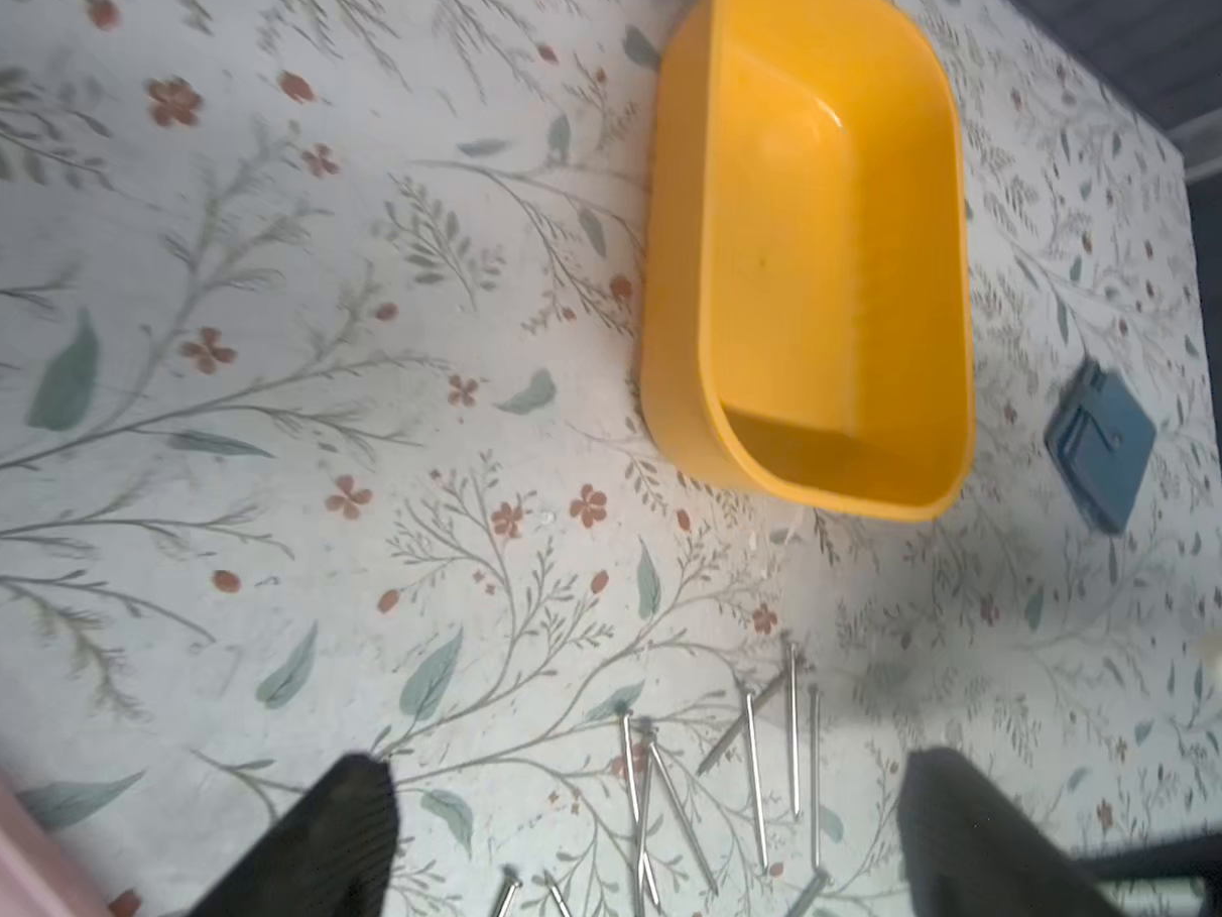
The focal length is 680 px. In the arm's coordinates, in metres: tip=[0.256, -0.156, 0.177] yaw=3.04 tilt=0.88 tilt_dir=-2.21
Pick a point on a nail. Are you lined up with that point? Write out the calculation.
Nail: at (510, 886)
Going straight down, the gripper lands at: (384, 670)
Error right in the picture ≈ 0.049 m
Error up in the picture ≈ -0.070 m
Picture right, in the arm's axes = (cos(yaw), sin(yaw)) = (cos(3.04), sin(3.04)) = (-0.995, 0.101)
Picture up, in the arm's axes = (-sin(yaw), cos(yaw)) = (-0.101, -0.995)
Move = error right · picture right + error up · picture up = 0.049 · (-0.995, 0.101) + (-0.070) · (-0.101, -0.995) = (-0.042, 0.075) m
Goal = tip + move = (0.256, -0.156) + (-0.042, 0.075) = (0.214, -0.081) m
Distance to move = √((-0.042)² + 0.075²) = 0.086 m
Lined up (within 0.02 m)? 0.086 ≥ 0.02, so no
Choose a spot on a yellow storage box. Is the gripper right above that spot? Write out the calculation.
Yellow storage box: at (806, 306)
Going straight down, the gripper lands at: (384, 670)
Error right in the picture ≈ 0.203 m
Error up in the picture ≈ 0.162 m
Picture right, in the arm's axes = (cos(yaw), sin(yaw)) = (cos(3.04), sin(3.04)) = (-0.995, 0.101)
Picture up, in the arm's axes = (-sin(yaw), cos(yaw)) = (-0.101, -0.995)
Move = error right · picture right + error up · picture up = 0.203 · (-0.995, 0.101) + 0.162 · (-0.101, -0.995) = (-0.218, -0.141) m
Goal = tip + move = (0.256, -0.156) + (-0.218, -0.141) = (0.038, -0.297) m
Distance to move = √((-0.218)² + (-0.141)²) = 0.260 m
Lined up (within 0.02 m)? 0.260 ≥ 0.02, so no
